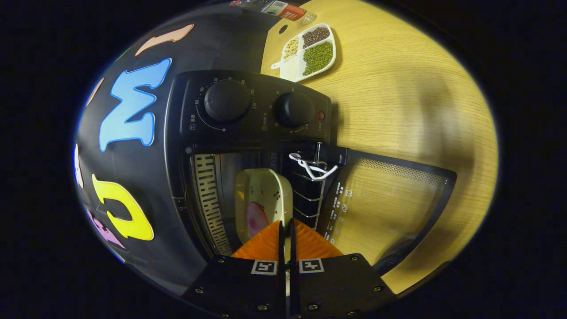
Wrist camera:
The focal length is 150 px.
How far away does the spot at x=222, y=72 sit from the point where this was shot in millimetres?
85 millimetres
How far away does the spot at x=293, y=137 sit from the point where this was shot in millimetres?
139 millimetres
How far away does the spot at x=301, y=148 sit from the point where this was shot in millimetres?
154 millimetres
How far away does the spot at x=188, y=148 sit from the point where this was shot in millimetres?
90 millimetres
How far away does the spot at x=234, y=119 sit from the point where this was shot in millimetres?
98 millimetres
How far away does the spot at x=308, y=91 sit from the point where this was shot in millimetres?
135 millimetres
